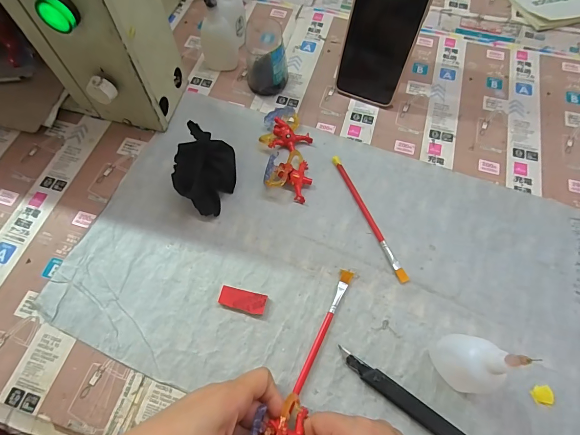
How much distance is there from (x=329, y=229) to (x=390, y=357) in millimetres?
131

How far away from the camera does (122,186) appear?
1.208 feet

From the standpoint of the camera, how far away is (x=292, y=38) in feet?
1.549

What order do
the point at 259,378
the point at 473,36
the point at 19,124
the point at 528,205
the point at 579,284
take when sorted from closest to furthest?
the point at 259,378 < the point at 579,284 < the point at 528,205 < the point at 19,124 < the point at 473,36

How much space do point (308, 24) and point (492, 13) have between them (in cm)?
27.1

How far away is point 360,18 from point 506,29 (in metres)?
0.210

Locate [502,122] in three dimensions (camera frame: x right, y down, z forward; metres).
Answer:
(0.259, -0.116, 0.406)

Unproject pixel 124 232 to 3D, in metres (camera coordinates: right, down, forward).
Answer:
(-0.170, 0.016, 0.343)

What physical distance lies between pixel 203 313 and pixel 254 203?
123 millimetres

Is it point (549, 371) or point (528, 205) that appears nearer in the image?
point (549, 371)

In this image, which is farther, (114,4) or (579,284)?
(579,284)

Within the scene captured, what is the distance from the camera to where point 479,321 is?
0.307m

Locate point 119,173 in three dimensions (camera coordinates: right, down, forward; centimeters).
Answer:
(-19.3, -4.9, 37.7)

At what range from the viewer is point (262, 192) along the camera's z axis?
14.36 inches

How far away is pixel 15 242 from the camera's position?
0.340m

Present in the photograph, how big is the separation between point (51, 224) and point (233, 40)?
30.4 cm

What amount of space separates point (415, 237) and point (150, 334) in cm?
27.1

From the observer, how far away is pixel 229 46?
1.405 ft

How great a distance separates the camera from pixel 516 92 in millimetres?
427

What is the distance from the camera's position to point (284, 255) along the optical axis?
13.14 inches

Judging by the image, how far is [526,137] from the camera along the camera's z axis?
39.6 cm

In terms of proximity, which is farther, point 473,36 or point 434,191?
point 473,36

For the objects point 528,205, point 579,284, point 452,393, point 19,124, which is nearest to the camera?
point 452,393
